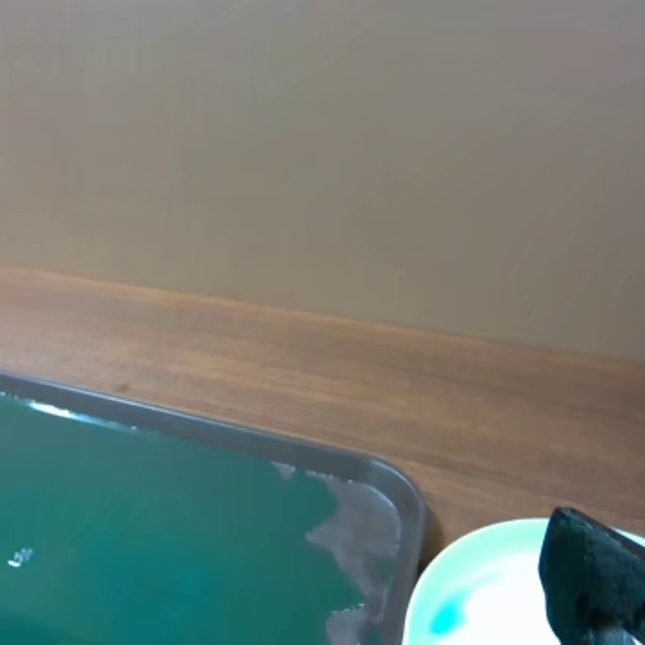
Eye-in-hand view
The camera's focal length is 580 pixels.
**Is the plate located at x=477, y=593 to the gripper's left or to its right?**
right

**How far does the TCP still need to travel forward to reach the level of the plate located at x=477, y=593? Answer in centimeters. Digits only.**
13.9

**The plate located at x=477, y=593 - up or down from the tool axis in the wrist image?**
down

